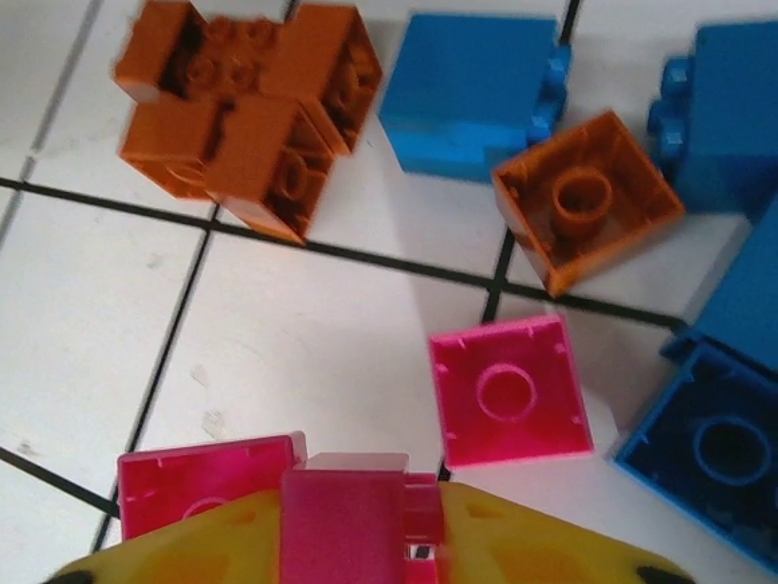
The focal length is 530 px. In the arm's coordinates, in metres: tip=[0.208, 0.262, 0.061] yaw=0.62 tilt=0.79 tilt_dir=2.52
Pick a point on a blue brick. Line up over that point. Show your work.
Blue brick: at (704, 446)
Going straight down, the gripper lands at: (360, 516)
Error right in the picture ≈ 0.065 m
Error up in the picture ≈ 0.012 m
Picture right, in the arm's axes = (cos(yaw), sin(yaw)) = (cos(0.62), sin(0.62)) = (0.814, 0.581)
Picture up, in the arm's axes = (-sin(yaw), cos(yaw)) = (-0.581, 0.814)
Move = error right * picture right + error up * picture up = 0.065 * (0.814, 0.581) + 0.012 * (-0.581, 0.814) = (0.046, 0.048) m
Target = tip + move = (0.208, 0.262) + (0.046, 0.048) = (0.254, 0.310) m
Distance to move = sqrt(0.046^2 + 0.048^2) = 0.066 m
Lined up already (within 0.02 m)? 0.066 >= 0.02, so no
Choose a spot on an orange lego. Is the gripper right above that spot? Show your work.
Orange lego: at (582, 198)
Going straight down, the gripper lands at: (360, 516)
Error right in the picture ≈ 0.049 m
Error up in the picture ≈ 0.072 m
Picture right, in the arm's axes = (cos(yaw), sin(yaw)) = (cos(0.62), sin(0.62)) = (0.814, 0.581)
Picture up, in the arm's axes = (-sin(yaw), cos(yaw)) = (-0.581, 0.814)
Move = error right * picture right + error up * picture up = 0.049 * (0.814, 0.581) + 0.072 * (-0.581, 0.814) = (-0.002, 0.087) m
Target = tip + move = (0.208, 0.262) + (-0.002, 0.087) = (0.206, 0.349) m
Distance to move = sqrt((-0.002)^2 + 0.087^2) = 0.087 m
Lined up (within 0.02 m)? 0.087 >= 0.02, so no
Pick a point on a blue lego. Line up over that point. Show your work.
Blue lego: at (714, 120)
Going straight down, the gripper lands at: (360, 516)
Error right in the picture ≈ 0.074 m
Error up in the picture ≈ 0.078 m
Picture right, in the arm's axes = (cos(yaw), sin(yaw)) = (cos(0.62), sin(0.62)) = (0.814, 0.581)
Picture up, in the arm's axes = (-sin(yaw), cos(yaw)) = (-0.581, 0.814)
Move = error right * picture right + error up * picture up = 0.074 * (0.814, 0.581) + 0.078 * (-0.581, 0.814) = (0.015, 0.106) m
Target = tip + move = (0.208, 0.262) + (0.015, 0.106) = (0.223, 0.368) m
Distance to move = sqrt(0.015^2 + 0.106^2) = 0.107 m
Lined up already (within 0.02 m)? 0.107 >= 0.02, so no
